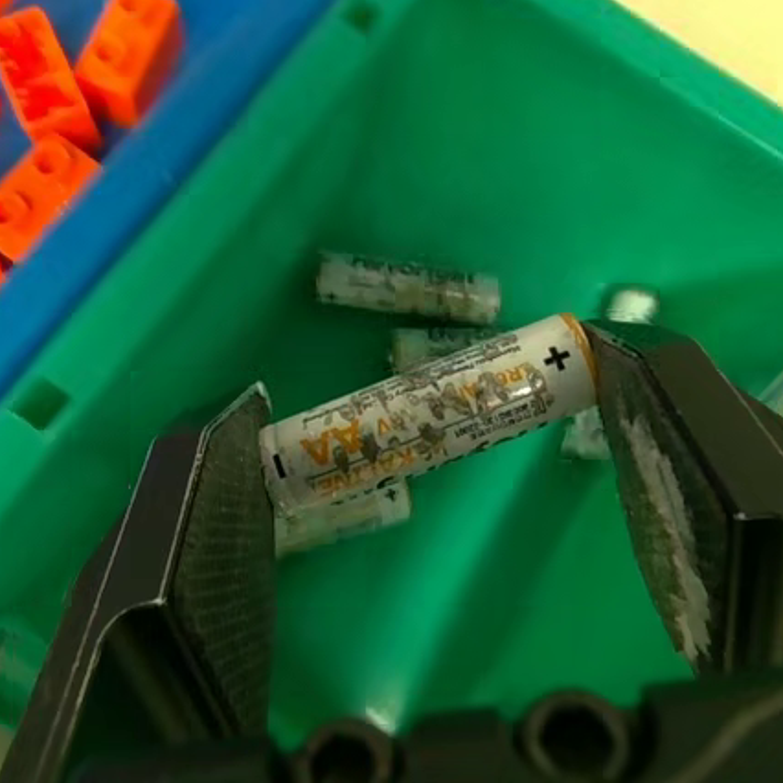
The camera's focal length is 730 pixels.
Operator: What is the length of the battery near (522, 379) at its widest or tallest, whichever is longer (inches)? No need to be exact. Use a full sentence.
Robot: From one end to the other, the battery near (522, 379) is roughly 2 in.
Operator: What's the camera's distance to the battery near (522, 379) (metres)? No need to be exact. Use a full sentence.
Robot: In camera coordinates, the battery near (522, 379) has a depth of 0.10 m.
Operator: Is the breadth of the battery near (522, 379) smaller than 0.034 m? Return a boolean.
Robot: true
